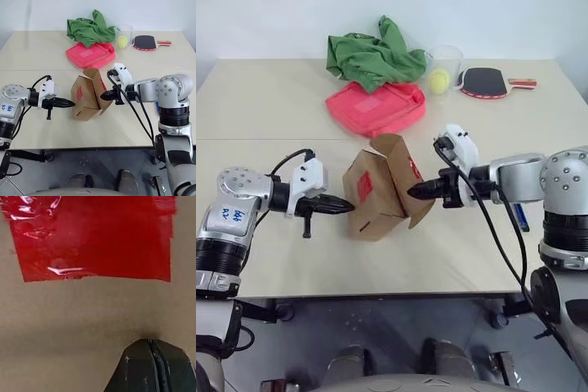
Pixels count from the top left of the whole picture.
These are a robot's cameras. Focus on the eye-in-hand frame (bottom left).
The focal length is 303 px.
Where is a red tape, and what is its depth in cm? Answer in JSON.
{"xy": [85, 210], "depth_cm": 7.0}
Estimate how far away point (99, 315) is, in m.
0.088
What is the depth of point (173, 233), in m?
0.076
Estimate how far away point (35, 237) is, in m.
0.074
